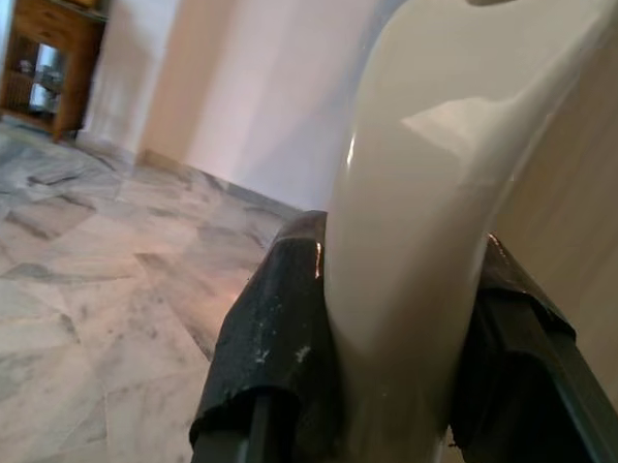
Looking at the spot at (159, 451) and the spot at (347, 426), the camera sits closer to the spot at (347, 426).
From the lens, the spot at (41, 375) is about 0.954m away.
Checking the spot at (446, 418) against the spot at (92, 459), the farther from the camera turns out to be the spot at (92, 459).
The image puts the spot at (6, 404) at a depth of 0.873m.
